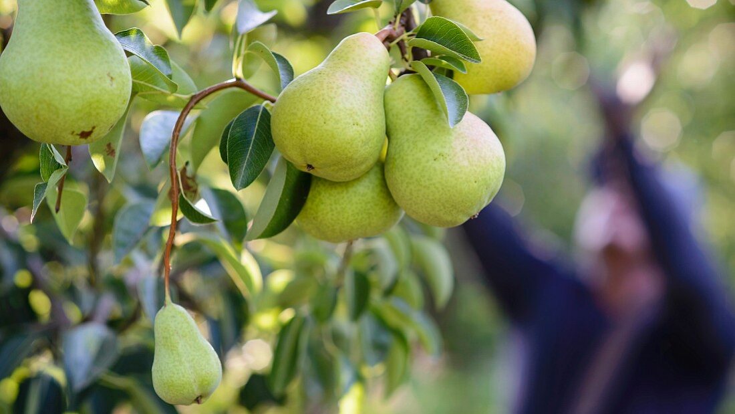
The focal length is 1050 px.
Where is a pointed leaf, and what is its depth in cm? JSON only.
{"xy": [249, 146], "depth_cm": 62.3}
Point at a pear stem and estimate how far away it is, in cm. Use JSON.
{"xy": [174, 160], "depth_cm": 58.8}
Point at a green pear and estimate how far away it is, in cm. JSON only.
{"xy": [438, 158], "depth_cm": 59.1}
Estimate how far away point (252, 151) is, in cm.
62.3
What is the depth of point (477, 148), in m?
0.595
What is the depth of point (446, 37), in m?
0.598
